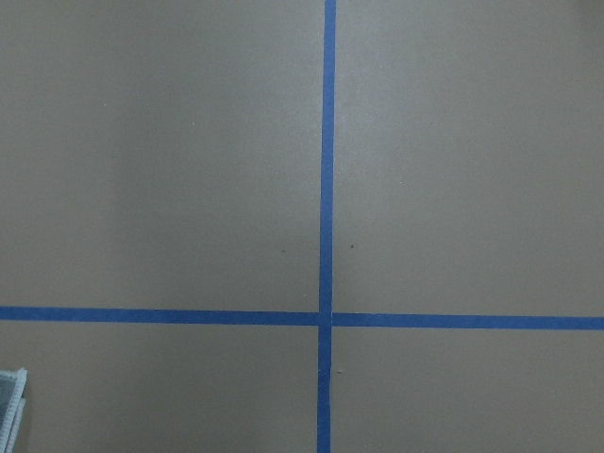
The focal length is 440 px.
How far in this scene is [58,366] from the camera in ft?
1.036

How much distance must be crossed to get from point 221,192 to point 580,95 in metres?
0.332

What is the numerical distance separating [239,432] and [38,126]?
0.289 metres

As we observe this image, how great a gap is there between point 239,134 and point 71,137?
13.6cm

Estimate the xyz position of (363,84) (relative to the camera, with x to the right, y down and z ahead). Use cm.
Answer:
(5.4, -12.3, 38.1)

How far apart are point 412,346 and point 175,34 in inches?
12.98

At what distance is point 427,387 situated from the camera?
1.077ft

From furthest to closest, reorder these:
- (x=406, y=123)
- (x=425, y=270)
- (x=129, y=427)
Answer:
(x=406, y=123)
(x=425, y=270)
(x=129, y=427)

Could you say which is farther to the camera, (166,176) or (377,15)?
(377,15)

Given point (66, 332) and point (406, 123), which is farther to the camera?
point (406, 123)

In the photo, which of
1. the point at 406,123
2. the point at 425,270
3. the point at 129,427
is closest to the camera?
the point at 129,427

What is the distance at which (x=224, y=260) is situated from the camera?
0.340 metres

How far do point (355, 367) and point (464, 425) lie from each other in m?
0.091

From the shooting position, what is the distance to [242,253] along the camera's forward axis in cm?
34.2

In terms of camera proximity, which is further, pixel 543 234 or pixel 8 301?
pixel 543 234

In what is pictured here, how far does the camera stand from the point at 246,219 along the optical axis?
1.143 ft

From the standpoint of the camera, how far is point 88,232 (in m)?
0.339

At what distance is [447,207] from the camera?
361mm

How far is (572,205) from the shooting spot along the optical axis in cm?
36.8

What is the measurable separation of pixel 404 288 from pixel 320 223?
8.4 cm

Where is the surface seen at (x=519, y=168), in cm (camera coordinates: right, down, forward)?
(18.6, -4.8, 37.3)

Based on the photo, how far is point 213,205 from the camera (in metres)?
0.349

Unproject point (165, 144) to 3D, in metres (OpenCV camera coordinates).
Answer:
(-0.112, -0.066, 0.358)
